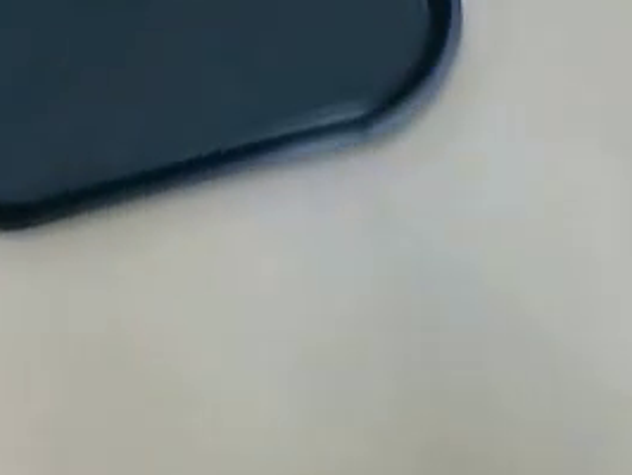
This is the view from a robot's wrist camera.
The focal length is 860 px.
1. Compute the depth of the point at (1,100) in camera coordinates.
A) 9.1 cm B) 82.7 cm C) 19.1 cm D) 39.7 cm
D
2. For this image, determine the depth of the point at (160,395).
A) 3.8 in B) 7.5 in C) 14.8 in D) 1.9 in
C
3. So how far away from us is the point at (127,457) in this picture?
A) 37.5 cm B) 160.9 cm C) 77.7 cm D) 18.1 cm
A
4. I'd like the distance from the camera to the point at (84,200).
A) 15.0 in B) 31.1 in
A
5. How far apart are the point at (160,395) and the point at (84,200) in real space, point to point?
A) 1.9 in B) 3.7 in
B
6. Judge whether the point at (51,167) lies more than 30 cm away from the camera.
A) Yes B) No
A
